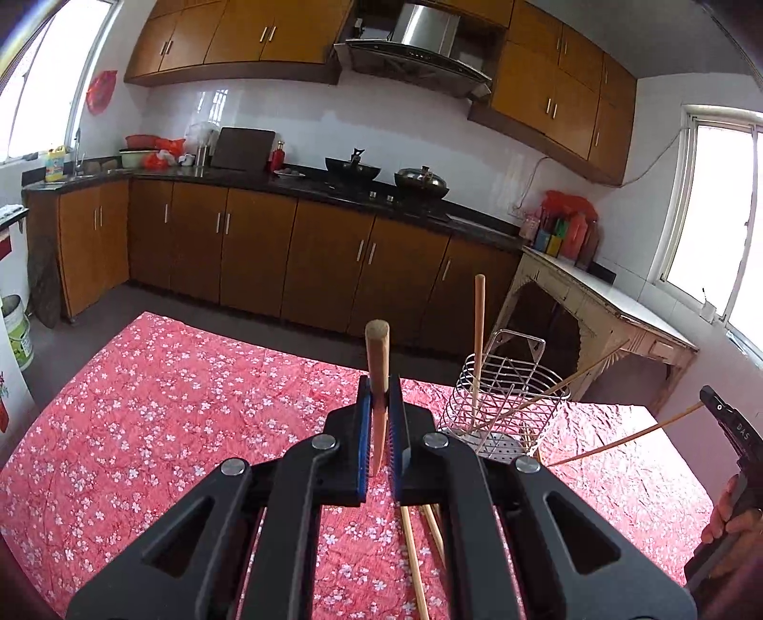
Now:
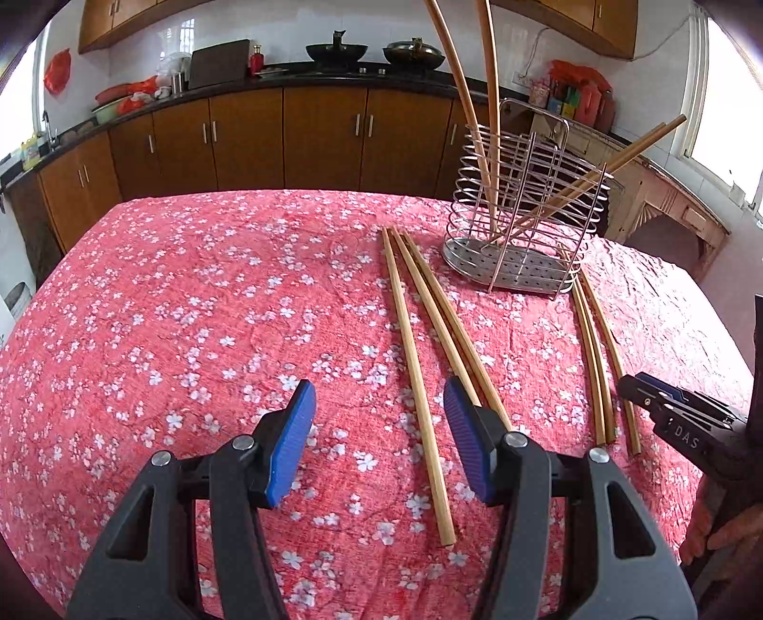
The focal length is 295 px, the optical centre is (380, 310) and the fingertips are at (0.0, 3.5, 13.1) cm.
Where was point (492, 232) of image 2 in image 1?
[472, 426]
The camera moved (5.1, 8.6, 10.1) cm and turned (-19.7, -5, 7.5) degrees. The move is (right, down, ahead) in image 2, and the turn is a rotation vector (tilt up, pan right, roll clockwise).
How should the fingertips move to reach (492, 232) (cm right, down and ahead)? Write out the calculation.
Same point in image 1: (472, 426)
Lens distortion: too large to triangulate
Depth by eye ≈ 26.9 cm
Right of the camera ≈ 11.1 cm
Down from the camera ≈ -7.6 cm
From the fingertips = (right, down, depth) - fingertips = (11.1, -7.6, 26.9) - (0.0, 3.5, 13.1) = (11.1, -11.1, 13.8) cm
Between the fingers? no
